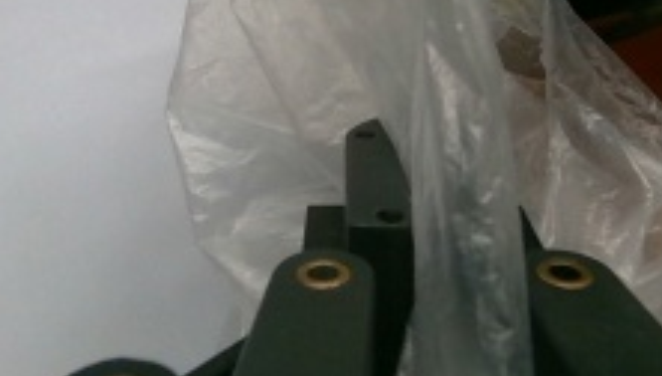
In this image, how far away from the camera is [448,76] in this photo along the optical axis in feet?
0.280

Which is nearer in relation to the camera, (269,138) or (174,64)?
(269,138)

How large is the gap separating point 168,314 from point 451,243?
9.7 centimetres

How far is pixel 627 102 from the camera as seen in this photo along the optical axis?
15.9cm

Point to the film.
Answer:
(454, 76)

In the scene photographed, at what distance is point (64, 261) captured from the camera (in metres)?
0.163

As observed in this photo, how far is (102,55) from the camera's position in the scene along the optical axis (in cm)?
20.3

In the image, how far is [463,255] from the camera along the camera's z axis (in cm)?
7.8

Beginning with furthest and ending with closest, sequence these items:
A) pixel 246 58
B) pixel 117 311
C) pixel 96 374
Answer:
1. pixel 246 58
2. pixel 117 311
3. pixel 96 374

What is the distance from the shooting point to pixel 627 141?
15.6 centimetres

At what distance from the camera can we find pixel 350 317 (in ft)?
0.225

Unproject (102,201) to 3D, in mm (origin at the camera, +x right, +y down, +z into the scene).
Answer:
(-60, 3, 173)

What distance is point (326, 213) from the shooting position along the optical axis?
97 millimetres

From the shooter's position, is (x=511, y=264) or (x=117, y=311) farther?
(x=117, y=311)

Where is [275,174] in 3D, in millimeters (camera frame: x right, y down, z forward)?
(-14, -4, 170)

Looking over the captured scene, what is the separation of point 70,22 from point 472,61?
6.64 inches

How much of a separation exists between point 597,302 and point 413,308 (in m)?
0.022

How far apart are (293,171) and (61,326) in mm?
66
